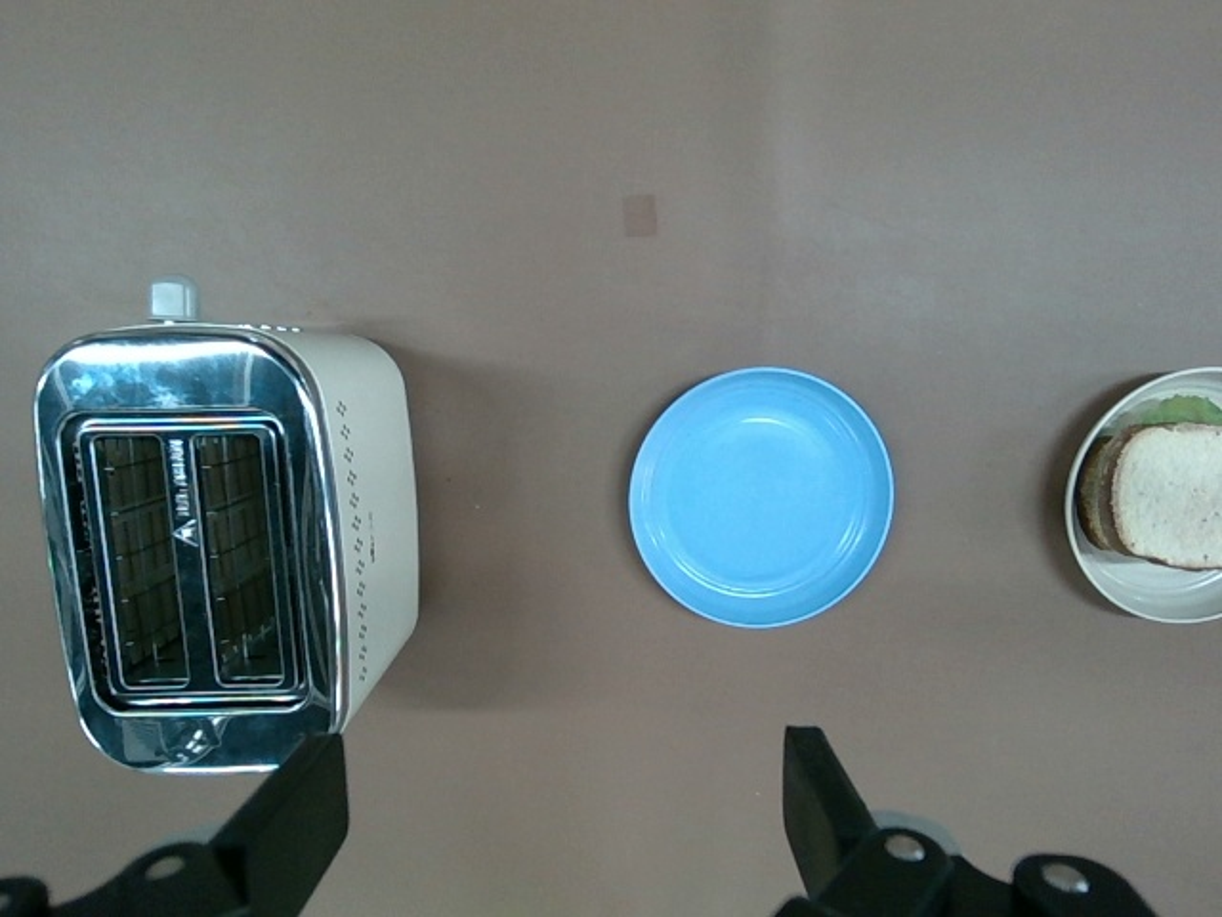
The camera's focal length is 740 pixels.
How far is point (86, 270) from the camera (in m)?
0.542
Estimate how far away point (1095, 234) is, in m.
0.548
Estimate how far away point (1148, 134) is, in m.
0.537
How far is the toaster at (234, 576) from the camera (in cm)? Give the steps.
Physical size ≈ 24.4 cm
Opposite edges: (214, 325), (251, 768)
Size in pixels = √((251 − 214)² + (768 − 325)²) = 445 px
Depth = focal length × physical size ÷ size in pixels = 740 × 24.4 ÷ 445 = 40.6 cm
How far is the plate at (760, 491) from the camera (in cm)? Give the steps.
Physical size ≈ 19.9 cm
Opposite edges: (629, 497), (892, 497)
Size in pixels = 892 − 629 = 263 px
Depth = focal length × physical size ÷ size in pixels = 740 × 19.9 ÷ 263 = 56.0 cm
